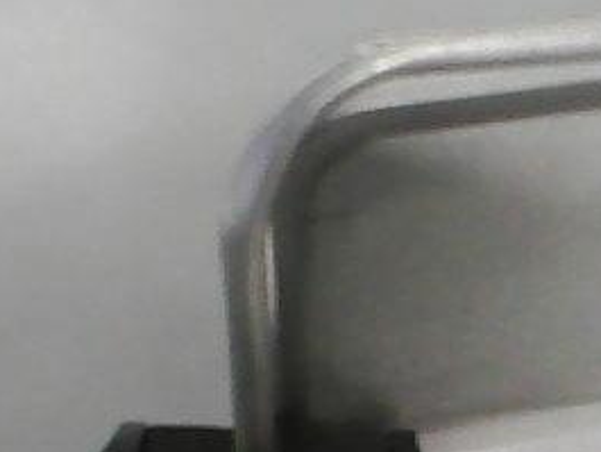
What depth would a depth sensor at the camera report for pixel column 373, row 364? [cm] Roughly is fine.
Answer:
15
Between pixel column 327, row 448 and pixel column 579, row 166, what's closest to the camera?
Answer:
pixel column 327, row 448
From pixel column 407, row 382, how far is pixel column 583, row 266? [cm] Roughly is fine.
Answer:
3
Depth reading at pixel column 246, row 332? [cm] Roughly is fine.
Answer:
14
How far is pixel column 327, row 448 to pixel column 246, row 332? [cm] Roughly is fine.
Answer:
3
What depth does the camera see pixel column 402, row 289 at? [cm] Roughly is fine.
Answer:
15
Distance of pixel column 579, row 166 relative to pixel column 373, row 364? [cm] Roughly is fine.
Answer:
4
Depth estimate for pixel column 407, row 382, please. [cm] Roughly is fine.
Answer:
15
